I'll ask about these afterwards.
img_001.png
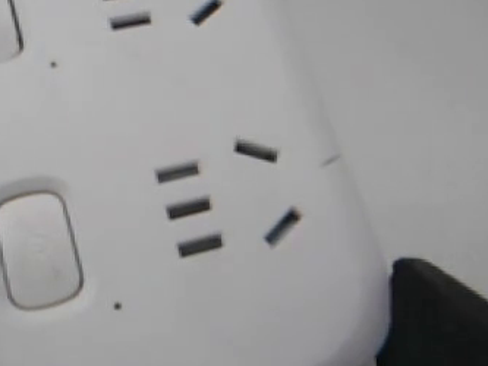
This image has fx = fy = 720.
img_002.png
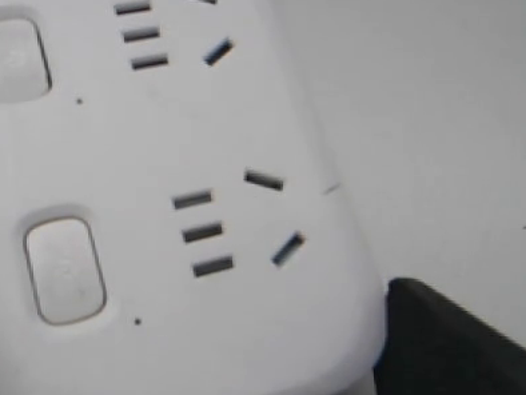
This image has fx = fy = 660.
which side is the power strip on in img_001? left
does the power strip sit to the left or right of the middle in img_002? left
